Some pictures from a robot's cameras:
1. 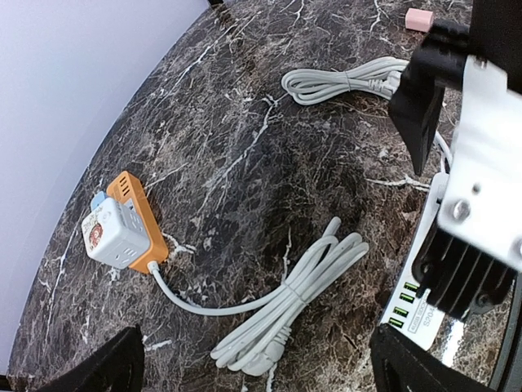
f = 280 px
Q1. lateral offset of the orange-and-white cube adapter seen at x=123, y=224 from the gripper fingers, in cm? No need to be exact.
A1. left by 14cm

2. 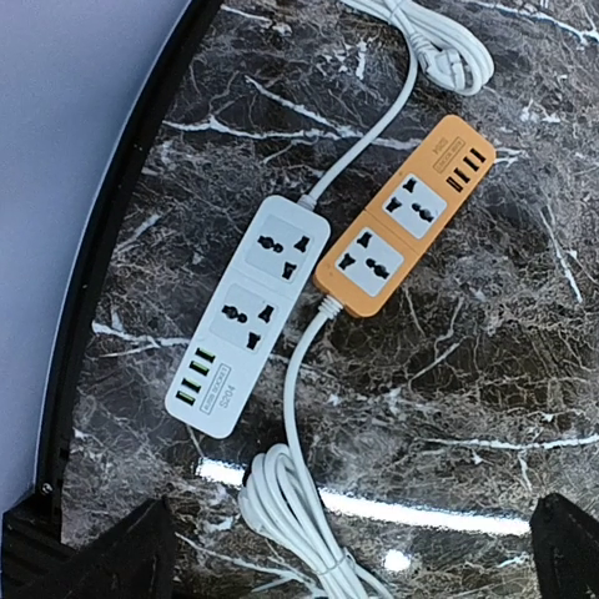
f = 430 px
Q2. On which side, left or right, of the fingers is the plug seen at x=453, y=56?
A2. right

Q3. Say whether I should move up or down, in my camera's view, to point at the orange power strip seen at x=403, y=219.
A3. up

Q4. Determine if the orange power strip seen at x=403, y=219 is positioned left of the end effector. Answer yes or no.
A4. no

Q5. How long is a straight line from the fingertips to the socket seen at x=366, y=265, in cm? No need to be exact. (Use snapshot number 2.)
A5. about 20cm

